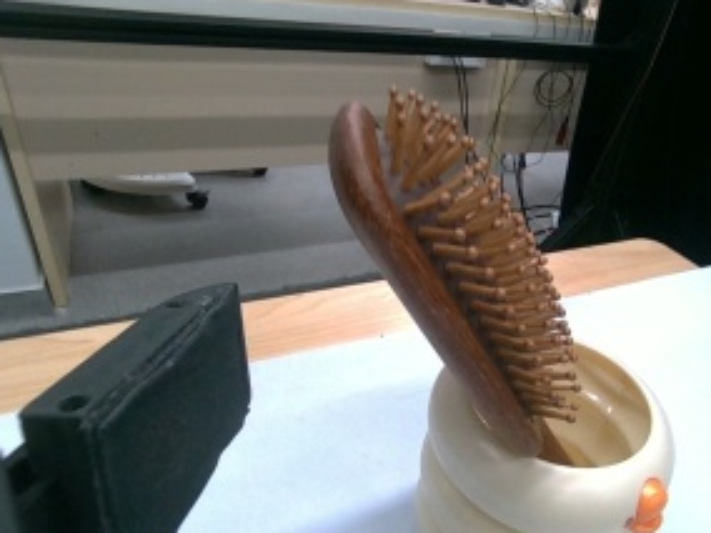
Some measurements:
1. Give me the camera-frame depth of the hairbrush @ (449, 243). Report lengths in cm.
Its depth is about 13.9 centimeters.
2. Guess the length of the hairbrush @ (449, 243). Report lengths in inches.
It's 4.8 inches long.
